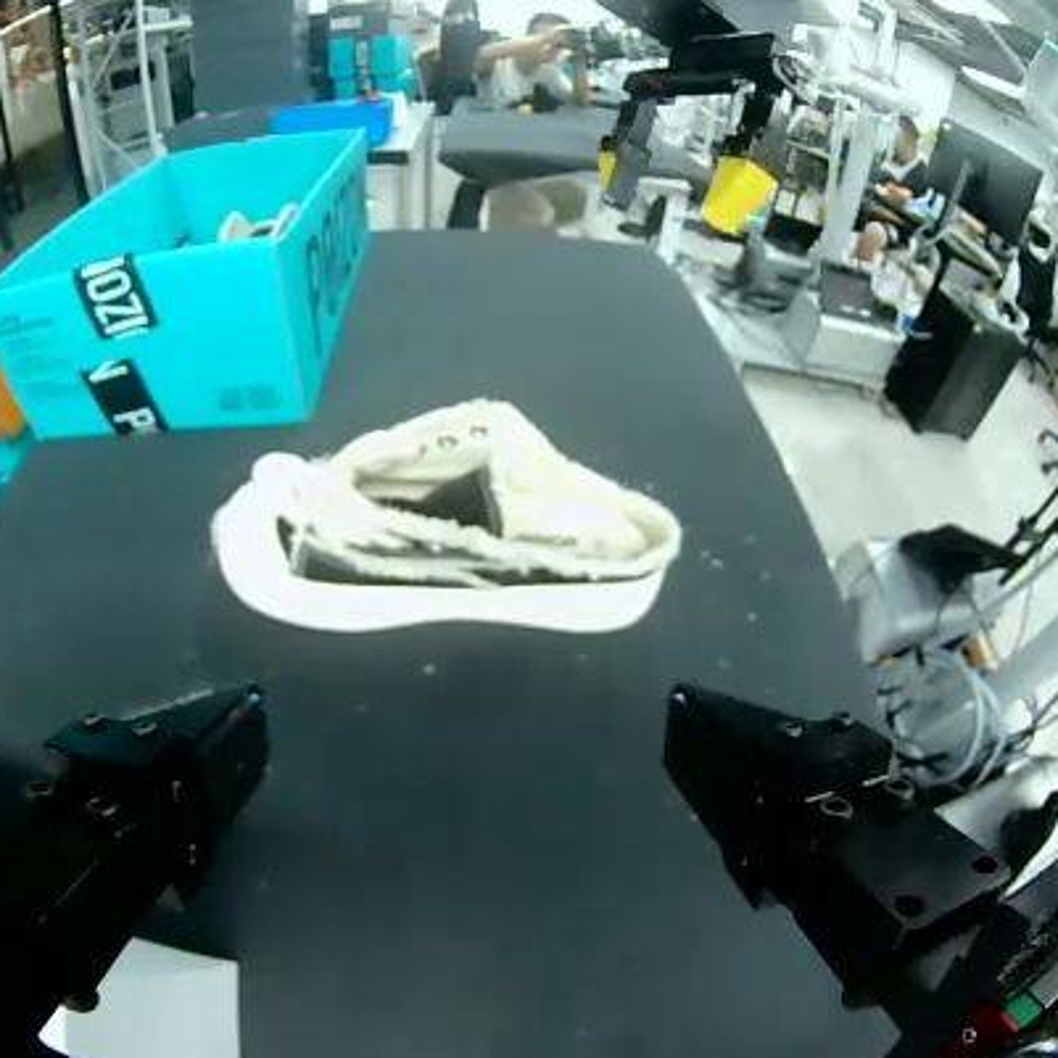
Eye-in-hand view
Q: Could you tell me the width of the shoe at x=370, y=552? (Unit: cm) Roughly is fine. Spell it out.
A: Eleven centimetres
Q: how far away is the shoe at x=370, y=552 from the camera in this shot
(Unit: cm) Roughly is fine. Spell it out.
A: Twenty-seven centimetres
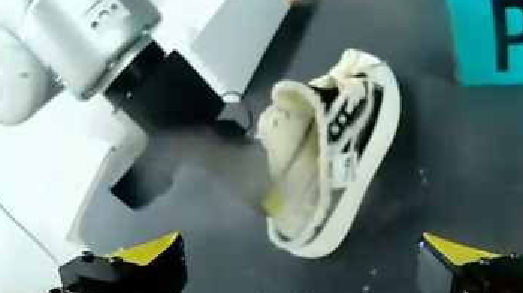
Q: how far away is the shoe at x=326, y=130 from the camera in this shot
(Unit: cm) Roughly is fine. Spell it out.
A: Twenty-nine centimetres
